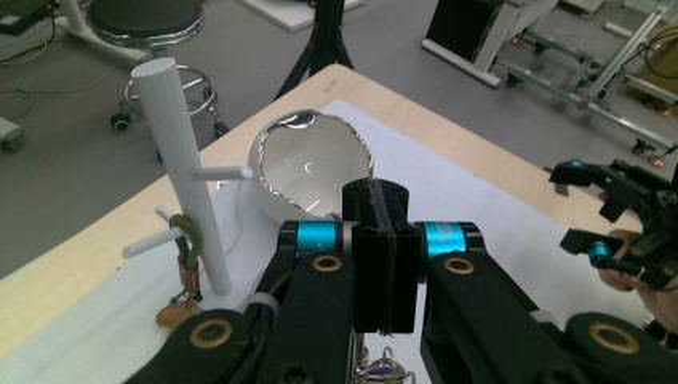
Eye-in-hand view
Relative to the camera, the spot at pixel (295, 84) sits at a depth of 1.39 m.
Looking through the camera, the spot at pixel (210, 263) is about 0.29 m away.
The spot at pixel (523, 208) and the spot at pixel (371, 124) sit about 0.26 m from each other.
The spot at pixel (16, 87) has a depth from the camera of 1.35 m.
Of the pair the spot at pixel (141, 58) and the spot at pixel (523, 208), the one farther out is the spot at pixel (141, 58).
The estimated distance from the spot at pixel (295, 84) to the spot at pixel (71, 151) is 0.83 m.
